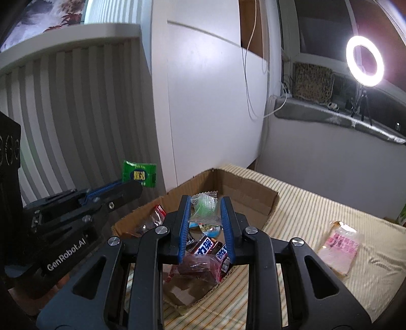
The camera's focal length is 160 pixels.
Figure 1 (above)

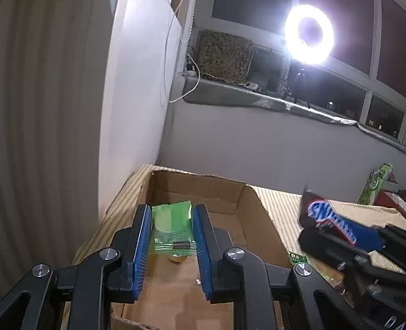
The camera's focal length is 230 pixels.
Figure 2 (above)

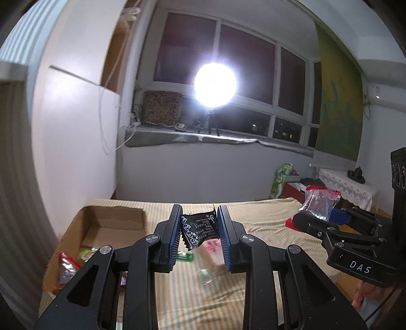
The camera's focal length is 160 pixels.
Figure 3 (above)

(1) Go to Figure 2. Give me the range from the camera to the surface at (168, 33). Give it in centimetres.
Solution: 52.1 centimeters
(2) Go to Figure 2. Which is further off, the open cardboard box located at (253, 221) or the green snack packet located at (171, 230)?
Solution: The open cardboard box
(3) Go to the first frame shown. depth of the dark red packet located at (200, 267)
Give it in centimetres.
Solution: 15.4 centimeters
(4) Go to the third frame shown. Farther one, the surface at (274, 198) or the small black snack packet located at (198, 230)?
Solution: The surface at (274, 198)
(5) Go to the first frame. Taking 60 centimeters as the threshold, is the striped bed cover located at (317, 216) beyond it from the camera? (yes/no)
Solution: No
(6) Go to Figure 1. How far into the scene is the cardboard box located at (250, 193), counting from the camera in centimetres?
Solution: 31.1 centimeters
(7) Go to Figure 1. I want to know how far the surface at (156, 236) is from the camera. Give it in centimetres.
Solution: 7.1 centimeters
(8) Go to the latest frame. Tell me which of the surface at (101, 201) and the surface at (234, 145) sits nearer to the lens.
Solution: The surface at (101, 201)
